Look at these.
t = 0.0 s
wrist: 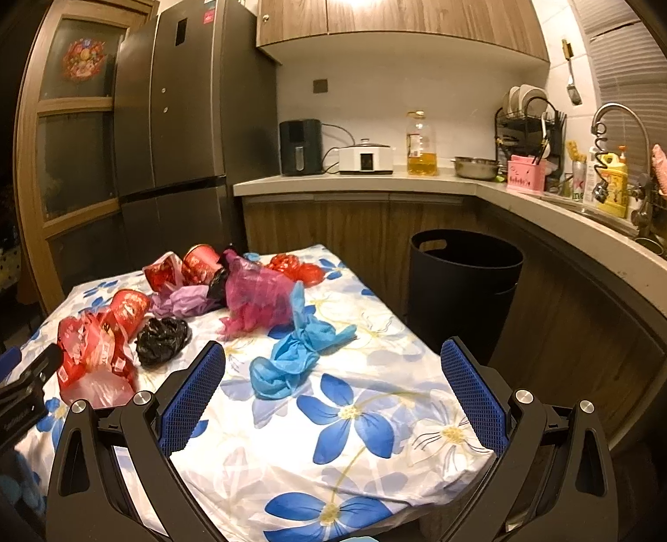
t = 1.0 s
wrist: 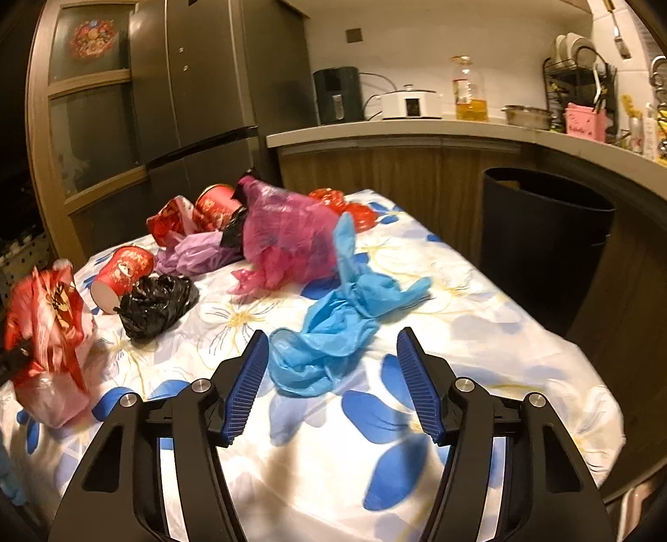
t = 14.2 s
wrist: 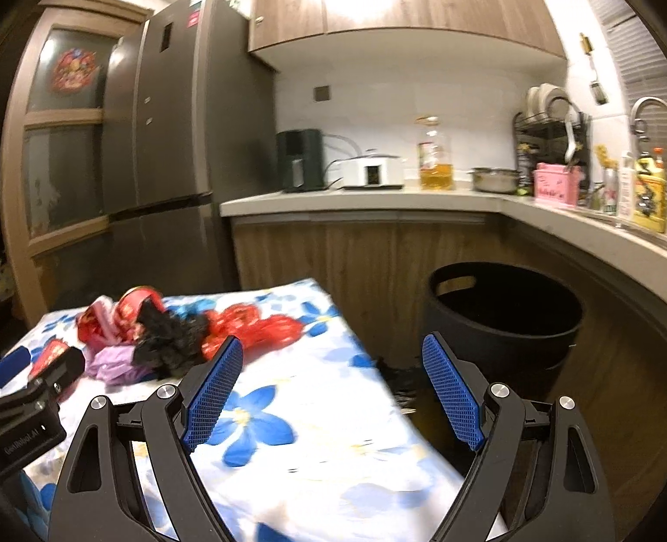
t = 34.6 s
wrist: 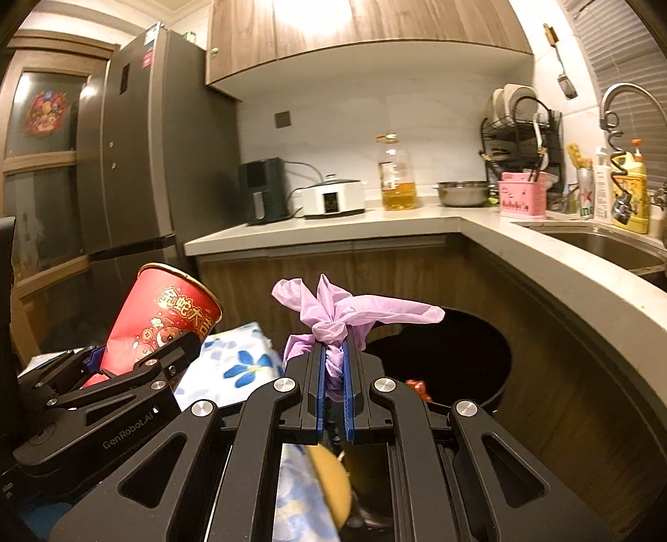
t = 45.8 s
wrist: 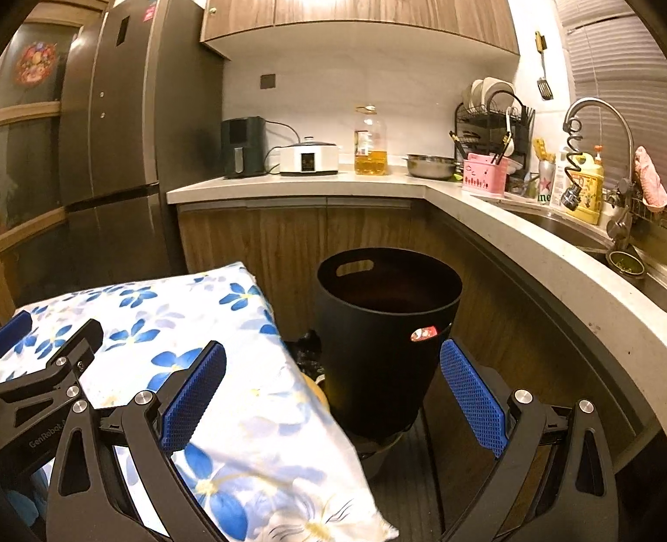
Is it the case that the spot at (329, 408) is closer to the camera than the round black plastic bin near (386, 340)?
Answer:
nope
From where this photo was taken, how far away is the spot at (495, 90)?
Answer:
~78.2 cm
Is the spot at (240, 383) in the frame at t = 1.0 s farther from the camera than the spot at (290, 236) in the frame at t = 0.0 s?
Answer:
nope
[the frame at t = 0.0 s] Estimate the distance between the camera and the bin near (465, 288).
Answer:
~36.6 cm
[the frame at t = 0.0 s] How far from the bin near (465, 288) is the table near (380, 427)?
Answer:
~24.8 cm
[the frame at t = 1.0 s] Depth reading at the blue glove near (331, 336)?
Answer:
~16.8 cm
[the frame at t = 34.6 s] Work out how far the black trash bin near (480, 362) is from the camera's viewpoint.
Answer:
~30.9 cm
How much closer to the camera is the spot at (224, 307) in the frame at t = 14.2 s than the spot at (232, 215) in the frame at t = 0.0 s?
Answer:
57.9 cm
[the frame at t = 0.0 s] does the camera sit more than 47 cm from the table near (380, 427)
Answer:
nope
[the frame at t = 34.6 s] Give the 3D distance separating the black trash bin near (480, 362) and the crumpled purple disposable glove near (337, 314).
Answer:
~28.9 cm
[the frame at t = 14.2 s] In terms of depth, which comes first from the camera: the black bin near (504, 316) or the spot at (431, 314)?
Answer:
the spot at (431, 314)
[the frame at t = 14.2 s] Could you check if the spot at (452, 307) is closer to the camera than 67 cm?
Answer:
yep
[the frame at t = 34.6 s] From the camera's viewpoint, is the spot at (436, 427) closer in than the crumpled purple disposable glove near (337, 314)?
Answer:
yep
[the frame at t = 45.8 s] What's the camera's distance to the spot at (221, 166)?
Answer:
~131.7 cm
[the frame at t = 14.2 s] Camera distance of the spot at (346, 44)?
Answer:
~88.7 cm
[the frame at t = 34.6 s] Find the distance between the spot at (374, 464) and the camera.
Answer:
~22.9 cm
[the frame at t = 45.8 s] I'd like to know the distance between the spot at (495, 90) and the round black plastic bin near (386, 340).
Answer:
~117.2 cm
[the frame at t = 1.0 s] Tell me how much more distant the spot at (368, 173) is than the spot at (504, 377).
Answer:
~74.6 cm
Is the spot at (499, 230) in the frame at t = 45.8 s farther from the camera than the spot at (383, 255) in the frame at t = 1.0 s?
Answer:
yep
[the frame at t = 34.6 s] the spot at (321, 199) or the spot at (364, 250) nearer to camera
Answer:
the spot at (364, 250)
